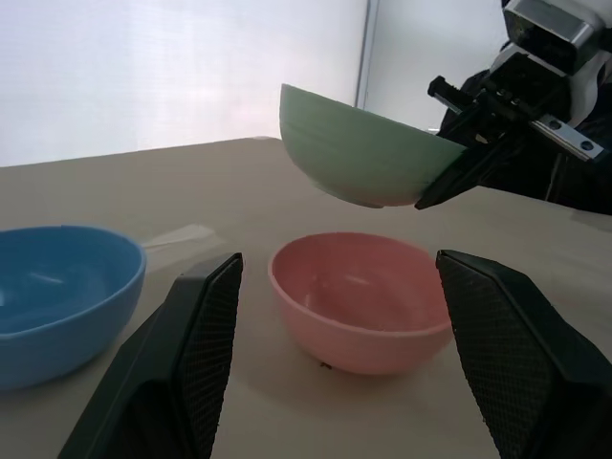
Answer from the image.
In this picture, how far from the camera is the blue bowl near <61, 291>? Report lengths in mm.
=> about 279 mm
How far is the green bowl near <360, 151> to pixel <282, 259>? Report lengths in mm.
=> about 110 mm
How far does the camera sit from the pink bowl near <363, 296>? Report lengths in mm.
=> about 305 mm
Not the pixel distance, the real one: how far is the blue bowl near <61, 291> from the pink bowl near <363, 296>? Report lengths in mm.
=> about 231 mm
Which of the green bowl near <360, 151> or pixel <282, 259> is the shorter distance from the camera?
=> the green bowl near <360, 151>
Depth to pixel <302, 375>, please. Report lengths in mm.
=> about 237 mm
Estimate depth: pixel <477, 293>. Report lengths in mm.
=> about 82 mm
